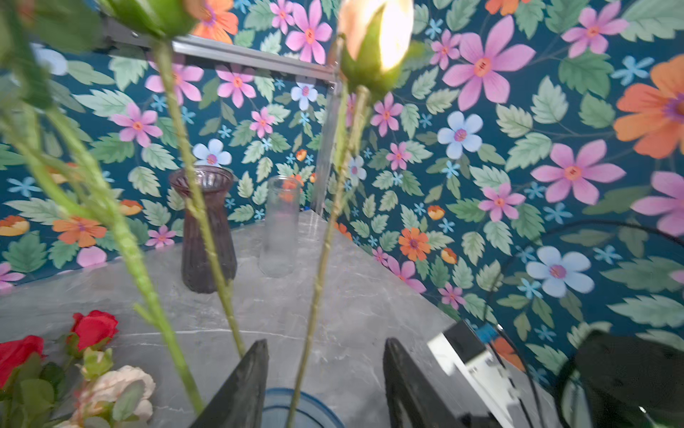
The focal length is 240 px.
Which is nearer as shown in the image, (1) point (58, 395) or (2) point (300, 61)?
(1) point (58, 395)

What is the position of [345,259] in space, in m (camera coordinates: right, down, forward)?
(0.046, 0.107, 0.639)

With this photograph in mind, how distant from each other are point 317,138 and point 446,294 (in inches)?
21.93

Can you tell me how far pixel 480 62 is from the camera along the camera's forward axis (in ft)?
1.483

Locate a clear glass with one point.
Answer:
(279, 226)

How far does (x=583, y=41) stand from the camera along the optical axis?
1.168 feet

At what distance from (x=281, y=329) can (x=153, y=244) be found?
0.376 metres

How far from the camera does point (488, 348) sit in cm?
23.3

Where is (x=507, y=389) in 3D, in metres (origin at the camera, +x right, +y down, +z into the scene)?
(0.161, 0.144, 0.213)

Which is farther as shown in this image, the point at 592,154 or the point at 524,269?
the point at 524,269

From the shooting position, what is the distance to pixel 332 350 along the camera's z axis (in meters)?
0.422

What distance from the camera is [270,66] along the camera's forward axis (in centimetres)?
53.7

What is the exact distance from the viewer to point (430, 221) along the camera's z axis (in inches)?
23.44

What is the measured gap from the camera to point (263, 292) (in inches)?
19.66

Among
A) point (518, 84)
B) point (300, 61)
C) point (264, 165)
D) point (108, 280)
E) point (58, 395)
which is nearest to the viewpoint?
point (58, 395)

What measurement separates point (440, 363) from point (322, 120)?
2.194ft

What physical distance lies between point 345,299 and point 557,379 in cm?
43.4

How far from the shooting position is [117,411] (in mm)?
268
